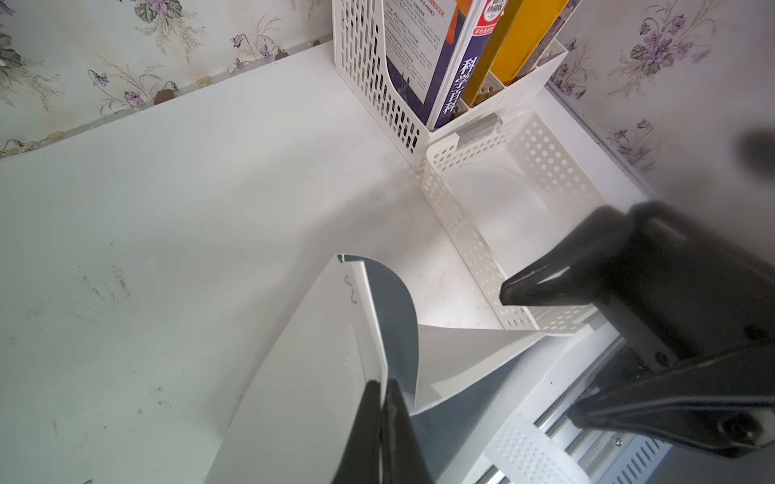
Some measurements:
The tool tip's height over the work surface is 29.3 cm.
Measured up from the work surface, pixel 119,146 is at 0.0 cm.
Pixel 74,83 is 4.3 cm above the work surface.
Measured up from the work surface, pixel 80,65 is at 6.2 cm.
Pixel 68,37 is 9.3 cm above the work surface.
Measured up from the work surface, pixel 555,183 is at 3.7 cm.
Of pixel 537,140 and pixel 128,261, pixel 537,140 is higher.
